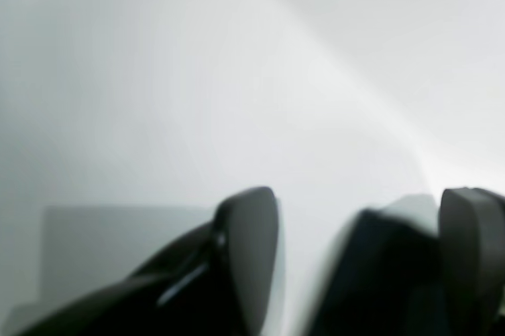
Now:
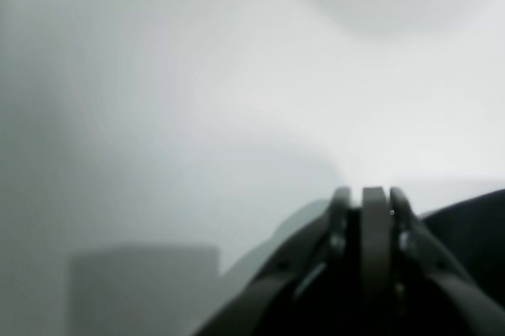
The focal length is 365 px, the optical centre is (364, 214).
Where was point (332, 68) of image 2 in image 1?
[423, 182]
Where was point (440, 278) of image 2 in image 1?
on the gripper
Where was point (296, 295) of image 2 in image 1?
on the gripper
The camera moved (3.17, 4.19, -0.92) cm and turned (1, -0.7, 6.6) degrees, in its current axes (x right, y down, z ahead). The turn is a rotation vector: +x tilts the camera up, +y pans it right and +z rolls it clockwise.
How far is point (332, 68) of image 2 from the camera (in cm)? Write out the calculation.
Same point in image 1: (423, 182)
Lens distortion: small
Corrected for the turn = (423, 182) rotated by (-1, 0.7, -6.6) degrees = (424, 182)
Parallax in y = 182 − 68 = 114 px
Pixels from centre = 182 − 214 = -32 px
Depth = (focal length × move down − pixels from centre × move ahead) / parallax = (365 × 4.19 − (-32) × (-0.92)) / 114 = (1529.35 − 29.44) / 114 = 1499.91 / 114 = 13.2 cm
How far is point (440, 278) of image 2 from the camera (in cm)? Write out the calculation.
Same point in image 1: it moves with the camera, so can't triangulate
Depth by eye ≈ 8.1 cm
